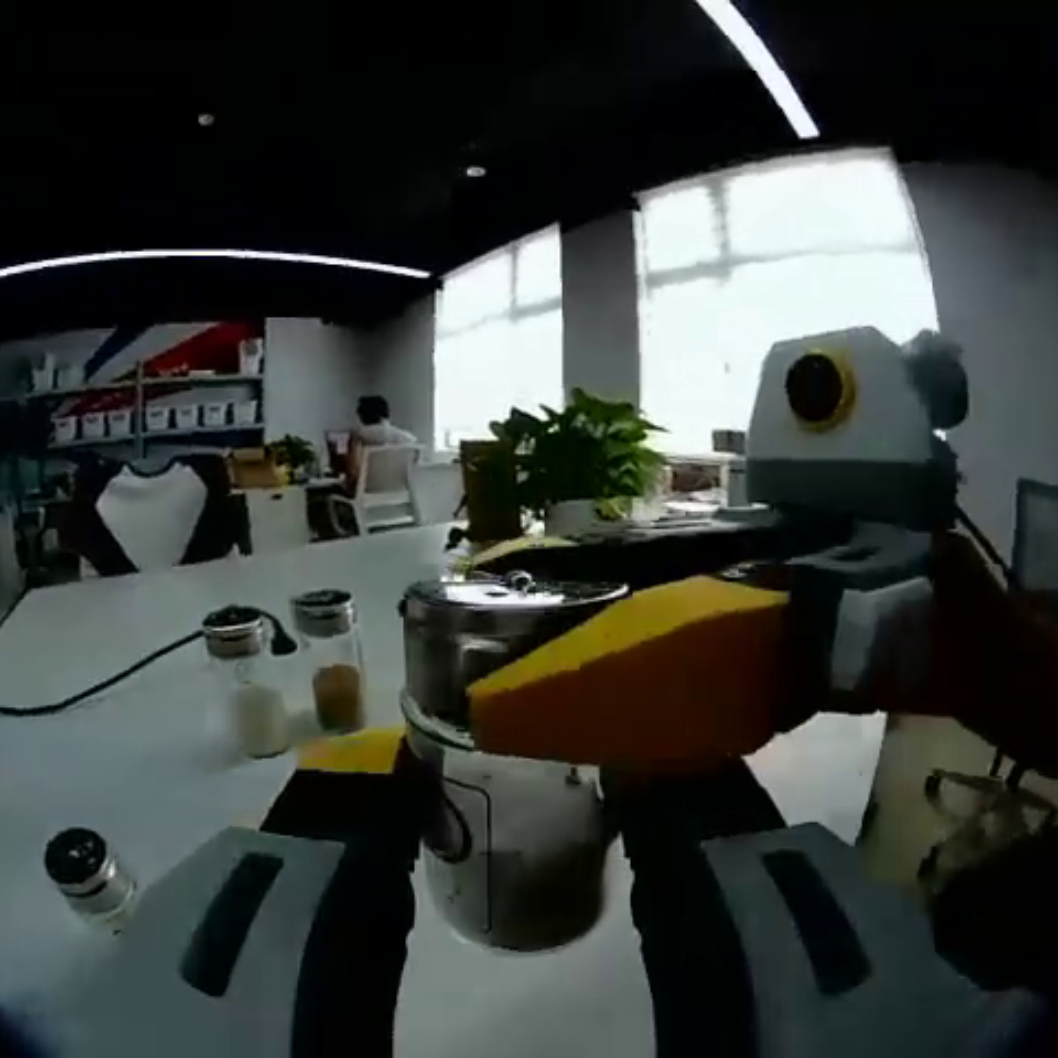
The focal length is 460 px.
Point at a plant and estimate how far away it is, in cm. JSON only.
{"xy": [576, 452], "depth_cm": 94.1}
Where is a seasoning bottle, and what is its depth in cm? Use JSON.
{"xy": [325, 616], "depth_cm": 35.8}
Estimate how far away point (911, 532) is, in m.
0.096
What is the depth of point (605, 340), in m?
2.807
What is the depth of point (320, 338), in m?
4.755
